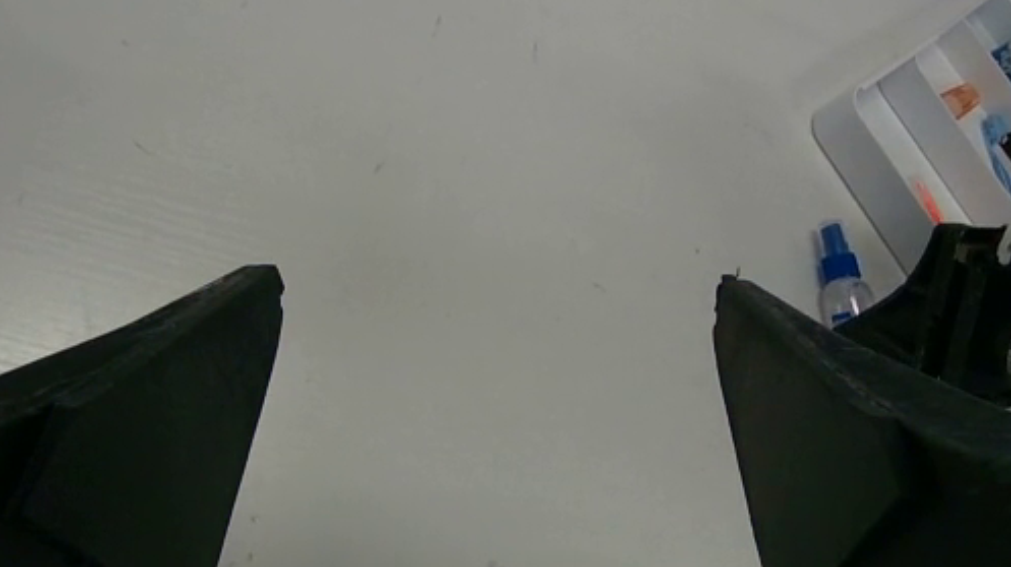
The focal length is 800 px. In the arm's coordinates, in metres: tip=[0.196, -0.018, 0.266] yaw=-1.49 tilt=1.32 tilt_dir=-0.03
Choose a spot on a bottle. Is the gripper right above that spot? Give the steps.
Bottle: at (843, 295)
Spot straight below the gripper: (279, 437)
Error right in the image ~ 0.336 m
Error up in the image ~ 0.107 m
Image right, in the arm's axes = (cos(yaw), sin(yaw)) = (cos(-1.49), sin(-1.49)) = (0.081, -0.997)
Image up, in the arm's axes = (-sin(yaw), cos(yaw)) = (0.997, 0.081)
Move = error right * image right + error up * image up = 0.336 * (0.081, -0.997) + 0.107 * (0.997, 0.081) = (0.134, -0.326) m
Goal = tip + move = (0.196, -0.018) + (0.134, -0.326) = (0.330, -0.344) m
Distance to move = sqrt(0.134**2 + (-0.326)**2) = 0.352 m
Lined up (within 0.02 m)? 0.352 >= 0.02, so no
